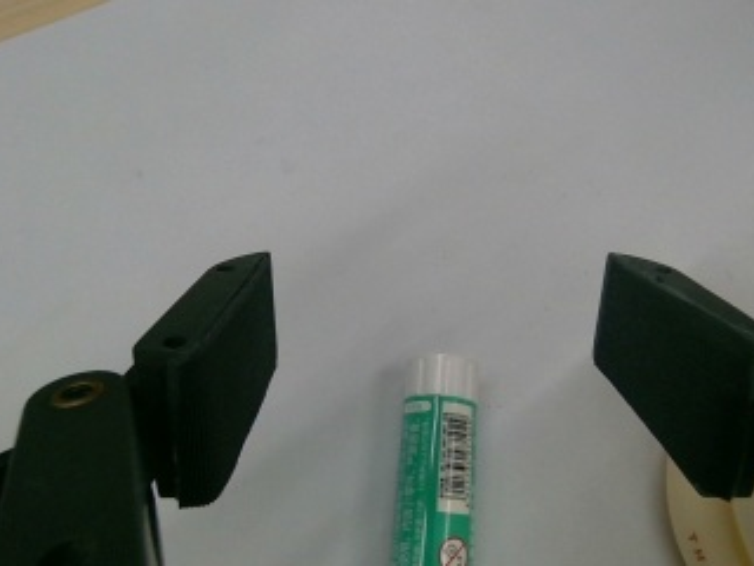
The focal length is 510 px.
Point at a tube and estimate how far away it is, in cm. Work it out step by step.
Position in the image: (439, 461)
Edges: (398, 458), (471, 462)
Size in the image = sqrt((471 - 398)^2 + (462 - 458)^2) = 73 px
Real size ≈ 2.3 cm
Depth = focal length * real size / size in the image = 510 * 2.3 / 73 = 16.1 cm
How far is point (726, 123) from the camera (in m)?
0.258
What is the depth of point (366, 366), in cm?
19.3
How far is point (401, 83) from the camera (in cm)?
25.5
